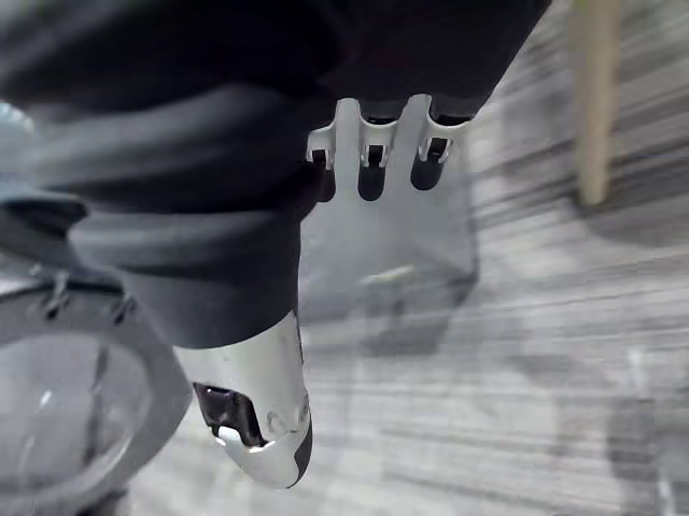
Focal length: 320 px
1. From the camera, how far is the spot at pixel <595, 202>? Answer in cm. Reply in plain English.
Roughly 46.7 cm from the viewpoint.
2. Need to know the nearer one: the spot at pixel <305, 498> or the spot at pixel <643, 151>. Reply in plain English.
The spot at pixel <643, 151> is nearer.
3. Where along the depth axis is the spot at pixel <336, 453>, counting from the camera? Answer in cm. Reply in plain English.
Maybe 66.4 cm.
